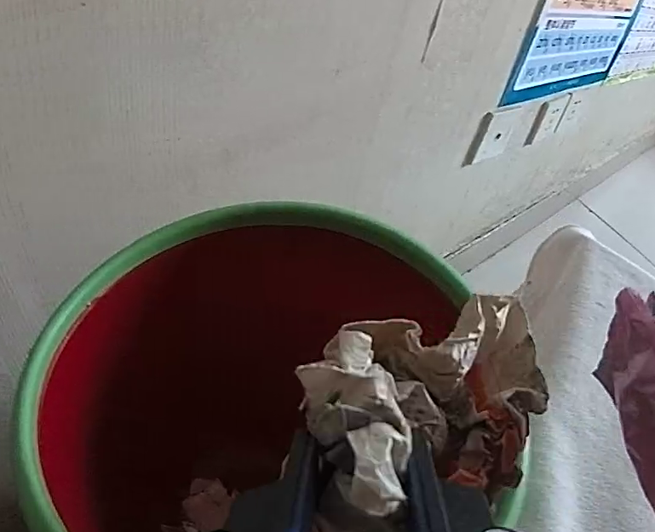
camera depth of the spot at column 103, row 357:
277 mm
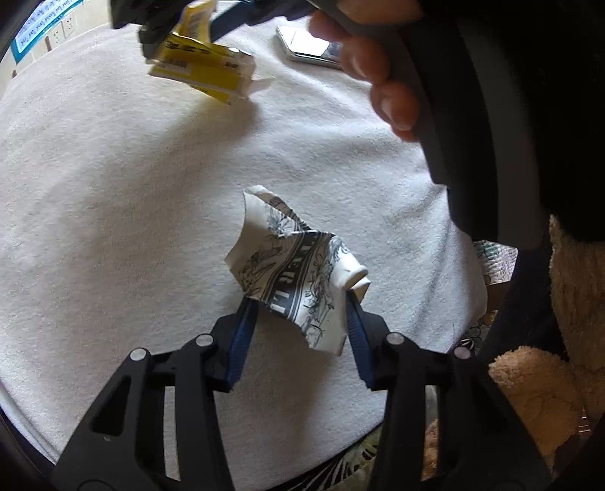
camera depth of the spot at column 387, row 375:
63 mm
